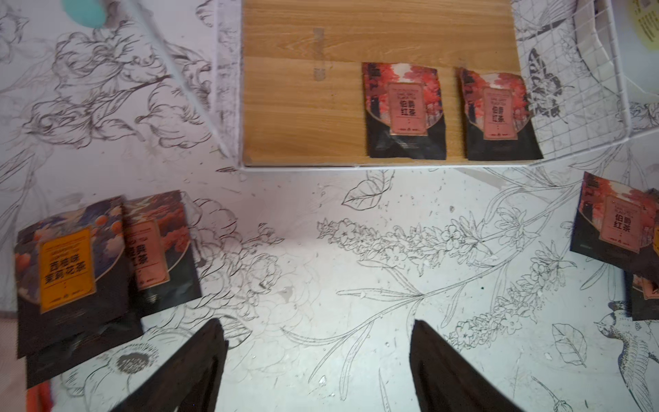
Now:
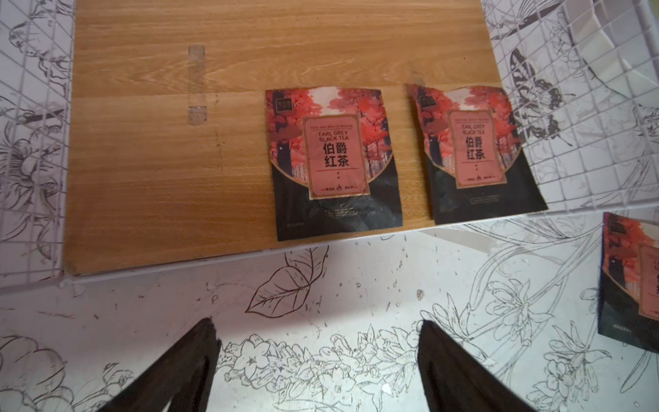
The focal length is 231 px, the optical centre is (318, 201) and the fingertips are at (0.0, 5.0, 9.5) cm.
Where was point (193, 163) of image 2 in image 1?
[317, 105]
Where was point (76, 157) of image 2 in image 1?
[247, 93]
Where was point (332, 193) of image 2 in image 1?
[404, 132]
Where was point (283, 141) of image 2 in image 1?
[374, 96]
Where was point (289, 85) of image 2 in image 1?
[376, 60]
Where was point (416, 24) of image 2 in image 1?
[464, 25]
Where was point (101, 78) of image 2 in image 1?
[261, 44]
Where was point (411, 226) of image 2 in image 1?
[451, 160]
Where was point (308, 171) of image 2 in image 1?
[390, 116]
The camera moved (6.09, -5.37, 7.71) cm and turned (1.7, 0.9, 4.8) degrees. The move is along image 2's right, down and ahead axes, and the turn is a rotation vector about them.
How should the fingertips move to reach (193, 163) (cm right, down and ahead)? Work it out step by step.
Match in image 1: (317, 105)
Lens distortion: small
Corrected for the turn = (317, 105) rotated by (-1.7, -0.9, -4.8) degrees = (306, 113)
Parallax in x = 306 - 193 = 113 px
Pixels from centre = 306 - 318 = -12 px
Depth = (focal length · move right - pixels from centre · move ahead) / parallax = (231 · 6.09 - (-12) · 7.71) / 113 = (1406.79 - (-92.52)) / 113 = 1499.31 / 113 = 13.3 cm
Right of the camera = (x - centre x) · depth / focal length = (193 - 318) · 13.3 / 231 = -7.2 cm
Down from the camera = (y - centre y) · depth / focal length = (163 - 201) · 13.3 / 231 = -2.2 cm
From the fingertips = (right, down, depth) - fingertips = (-7.2, -2.2, 13.3) - (0.0, 5.0, 9.5) = (-7.2, -7.2, 3.8) cm
Between the fingers? no
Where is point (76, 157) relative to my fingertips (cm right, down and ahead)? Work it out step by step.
Match in image 1: (247, 93)
Lens distortion: small
Corrected for the turn = (247, 93) rotated by (-1.7, -0.9, -4.8) degrees = (236, 107)
Parallax in x = 236 - 76 = 160 px
Pixels from centre = 236 - 318 = -82 px
Depth = (focal length · move right - pixels from centre · move ahead) / parallax = (231 · 6.09 - (-82) · 7.71) / 160 = (1406.79 - (-632.22)) / 160 = 2039.01 / 160 = 12.7 cm
Right of the camera = (x - centre x) · depth / focal length = (76 - 318) · 12.7 / 231 = -13.3 cm
Down from the camera = (y - centre y) · depth / focal length = (157 - 201) · 12.7 / 231 = -2.4 cm
From the fingertips = (right, down, depth) - fingertips = (-13.3, -2.4, 12.7) - (0.0, 5.0, 9.5) = (-13.3, -7.4, 3.2) cm
Between the fingers? no
